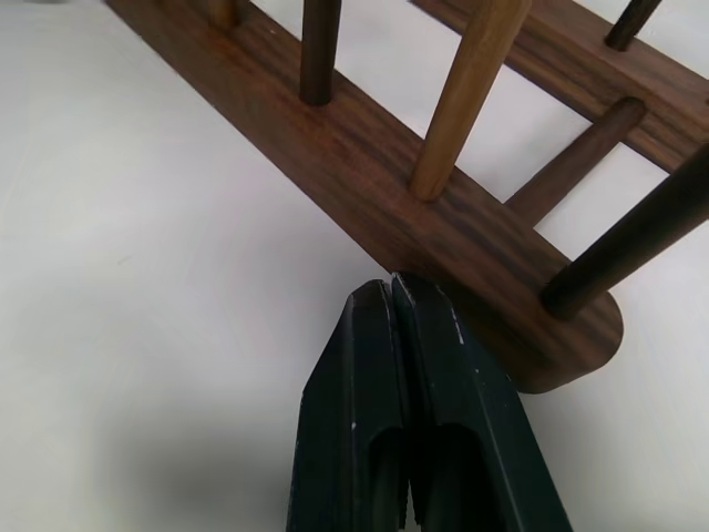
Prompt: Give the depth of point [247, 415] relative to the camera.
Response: 0.096 meters

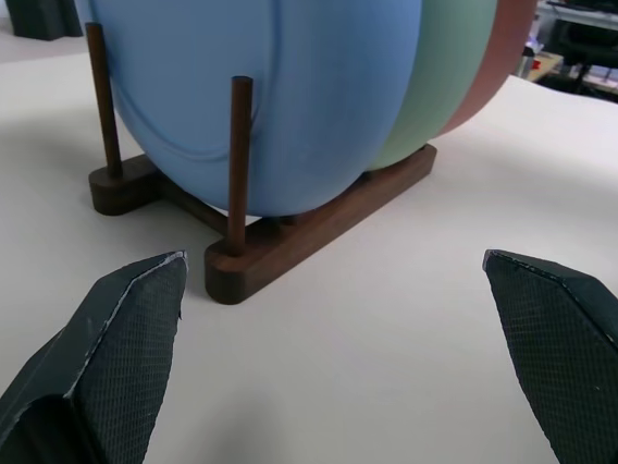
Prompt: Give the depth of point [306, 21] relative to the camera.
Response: 0.129 meters

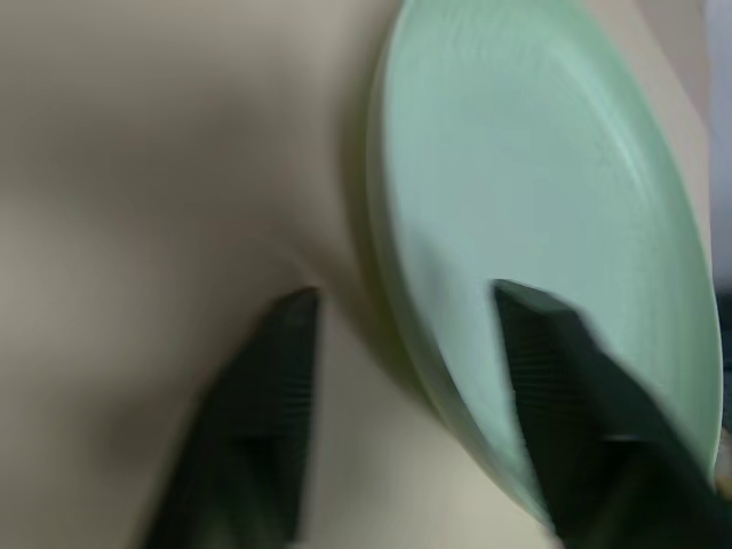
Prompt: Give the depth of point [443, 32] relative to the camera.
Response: 0.153 meters

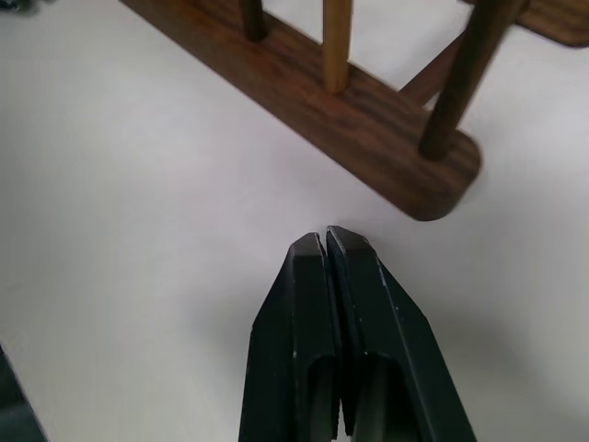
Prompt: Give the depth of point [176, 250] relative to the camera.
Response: 0.116 meters

